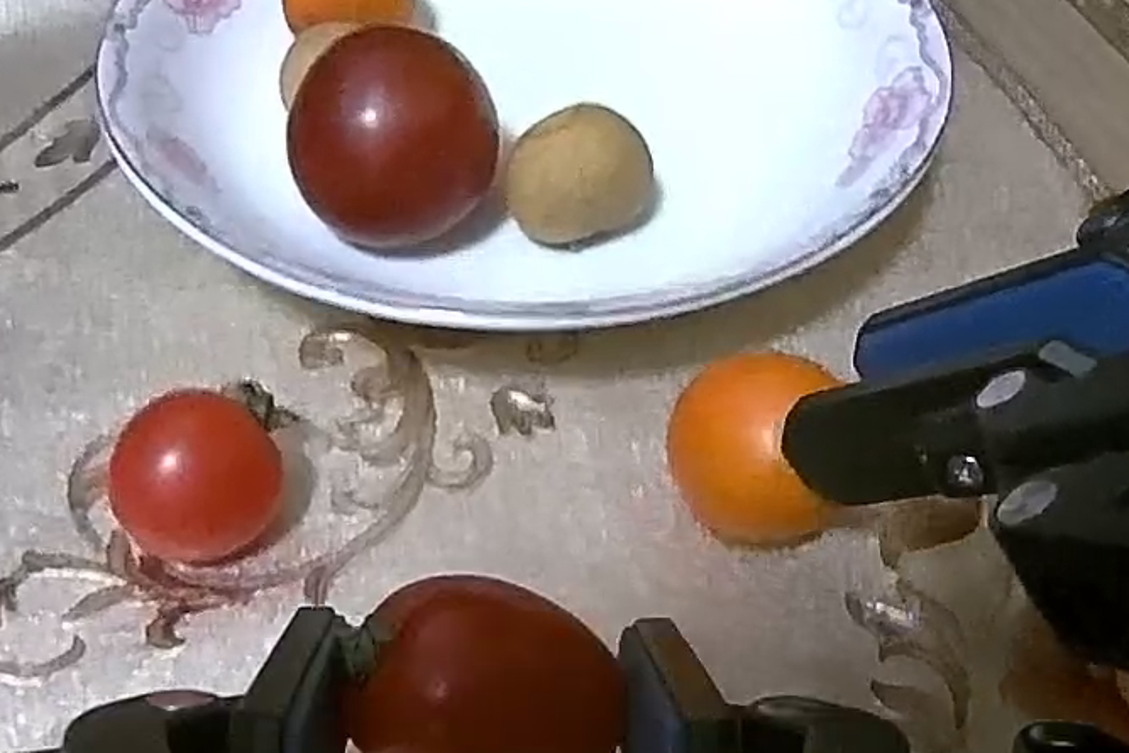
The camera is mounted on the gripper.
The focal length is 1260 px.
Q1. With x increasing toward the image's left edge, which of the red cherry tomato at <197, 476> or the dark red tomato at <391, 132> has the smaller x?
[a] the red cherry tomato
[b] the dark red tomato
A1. [b]

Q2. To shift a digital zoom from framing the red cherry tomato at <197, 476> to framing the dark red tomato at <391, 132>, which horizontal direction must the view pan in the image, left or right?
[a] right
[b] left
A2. [a]

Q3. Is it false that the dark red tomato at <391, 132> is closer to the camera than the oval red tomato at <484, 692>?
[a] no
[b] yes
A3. [b]

